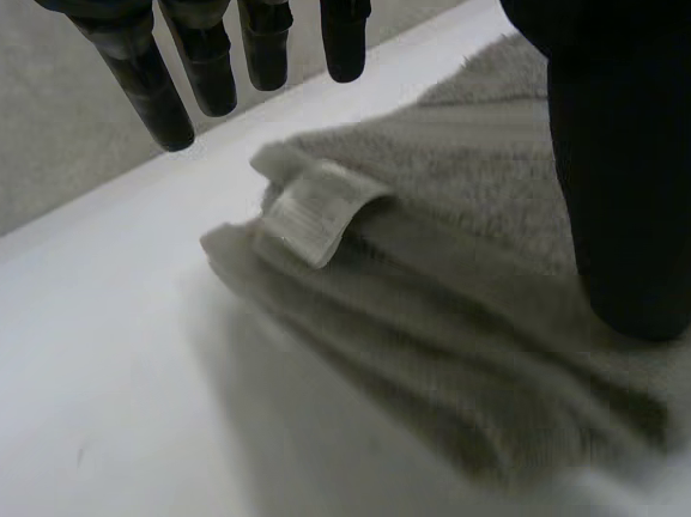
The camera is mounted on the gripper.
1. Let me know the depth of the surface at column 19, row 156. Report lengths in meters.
The surface at column 19, row 156 sits about 0.559 meters away.
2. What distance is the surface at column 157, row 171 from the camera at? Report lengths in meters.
About 0.613 meters.
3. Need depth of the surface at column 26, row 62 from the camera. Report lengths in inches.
It's roughly 21.2 inches from the lens.
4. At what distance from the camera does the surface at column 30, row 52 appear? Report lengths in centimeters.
Roughly 53.7 centimeters.
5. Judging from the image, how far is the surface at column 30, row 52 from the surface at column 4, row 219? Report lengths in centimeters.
Approximately 19.6 centimeters.
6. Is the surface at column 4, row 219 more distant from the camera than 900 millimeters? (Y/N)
N
